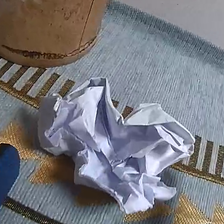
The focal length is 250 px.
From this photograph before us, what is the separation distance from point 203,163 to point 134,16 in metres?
0.131

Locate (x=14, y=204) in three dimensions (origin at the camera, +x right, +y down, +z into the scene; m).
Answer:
(-0.048, 0.048, 0.113)

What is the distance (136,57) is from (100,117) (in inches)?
3.48

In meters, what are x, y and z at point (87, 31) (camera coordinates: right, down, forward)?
(-0.016, -0.050, 0.152)

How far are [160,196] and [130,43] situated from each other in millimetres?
125

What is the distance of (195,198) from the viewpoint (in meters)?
0.140

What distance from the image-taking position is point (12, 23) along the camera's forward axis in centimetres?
12.8

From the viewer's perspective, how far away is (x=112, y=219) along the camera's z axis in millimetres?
123

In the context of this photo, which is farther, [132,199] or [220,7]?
[220,7]

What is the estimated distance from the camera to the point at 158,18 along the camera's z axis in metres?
0.198

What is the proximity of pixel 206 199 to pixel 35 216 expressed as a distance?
0.099 meters

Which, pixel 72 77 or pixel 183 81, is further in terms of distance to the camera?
pixel 183 81

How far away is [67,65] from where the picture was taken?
0.167 metres

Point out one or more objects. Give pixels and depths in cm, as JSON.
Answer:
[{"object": "crumpled white paper ball", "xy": [117, 148], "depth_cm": 11.0}]

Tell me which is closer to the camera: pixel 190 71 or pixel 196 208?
pixel 196 208

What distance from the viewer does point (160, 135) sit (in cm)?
10.6

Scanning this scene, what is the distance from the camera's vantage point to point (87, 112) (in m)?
0.112

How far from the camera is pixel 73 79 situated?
16.2 centimetres
